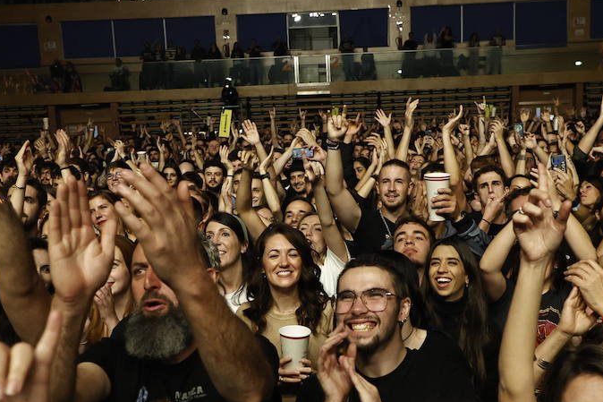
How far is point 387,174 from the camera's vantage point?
230 inches

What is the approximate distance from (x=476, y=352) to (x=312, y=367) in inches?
39.1

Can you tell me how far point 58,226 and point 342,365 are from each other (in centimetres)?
96

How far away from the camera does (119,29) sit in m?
25.9

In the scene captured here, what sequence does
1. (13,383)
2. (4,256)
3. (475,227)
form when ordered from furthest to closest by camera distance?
(475,227), (4,256), (13,383)

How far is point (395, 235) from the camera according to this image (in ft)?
15.2

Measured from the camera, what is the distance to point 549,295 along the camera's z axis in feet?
13.5

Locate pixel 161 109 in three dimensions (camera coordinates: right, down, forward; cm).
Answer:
(-375, -242, 2226)

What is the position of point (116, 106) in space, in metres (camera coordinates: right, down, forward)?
(-5.05, -2.56, 22.72)

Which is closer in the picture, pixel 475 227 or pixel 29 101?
pixel 475 227

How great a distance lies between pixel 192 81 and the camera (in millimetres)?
21385

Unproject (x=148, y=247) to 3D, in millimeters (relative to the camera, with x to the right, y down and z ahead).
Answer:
(-403, 125, 2139)

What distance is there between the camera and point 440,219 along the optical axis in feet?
18.2

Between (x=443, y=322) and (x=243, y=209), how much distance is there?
7.44 feet

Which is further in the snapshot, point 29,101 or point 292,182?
point 29,101

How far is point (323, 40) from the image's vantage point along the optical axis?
1004 inches

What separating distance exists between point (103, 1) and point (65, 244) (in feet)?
81.7

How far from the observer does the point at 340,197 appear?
584cm

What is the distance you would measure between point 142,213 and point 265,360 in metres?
0.62

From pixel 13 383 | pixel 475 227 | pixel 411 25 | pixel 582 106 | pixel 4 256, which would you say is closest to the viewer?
pixel 13 383

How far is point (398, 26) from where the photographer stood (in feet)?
82.3

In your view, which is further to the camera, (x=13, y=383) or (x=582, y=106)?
(x=582, y=106)

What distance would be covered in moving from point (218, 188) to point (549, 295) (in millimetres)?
4677
